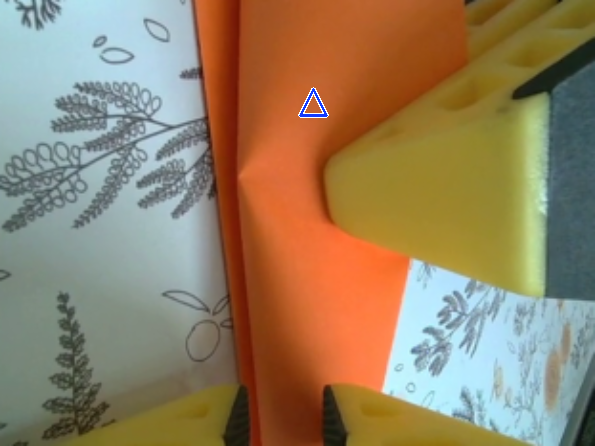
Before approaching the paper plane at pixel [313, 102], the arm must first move 0.5 centimeters right and 5.0 centimeters up.
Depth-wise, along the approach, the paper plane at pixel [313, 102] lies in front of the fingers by 2.7 centimeters.
